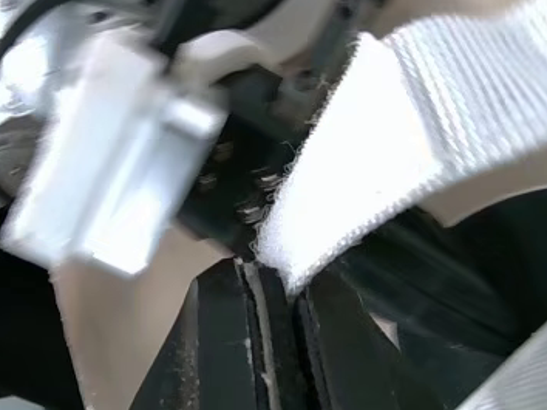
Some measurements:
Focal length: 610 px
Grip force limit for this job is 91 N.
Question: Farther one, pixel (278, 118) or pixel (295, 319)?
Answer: pixel (278, 118)

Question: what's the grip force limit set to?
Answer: The grip force limit is 91 N.

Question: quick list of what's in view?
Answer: Black gripper jaws, white woven fabric, a blurry shiny white piece on the left, and some black and beige parts behind.

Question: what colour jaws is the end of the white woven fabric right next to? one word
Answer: Black

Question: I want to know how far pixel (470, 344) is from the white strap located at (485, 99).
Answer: about 3.8 inches

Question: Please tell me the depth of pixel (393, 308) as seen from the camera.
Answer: about 6.1 inches

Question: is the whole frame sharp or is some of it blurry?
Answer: partly blurry, mostly on the left

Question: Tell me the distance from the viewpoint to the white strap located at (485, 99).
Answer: about 2.8 inches

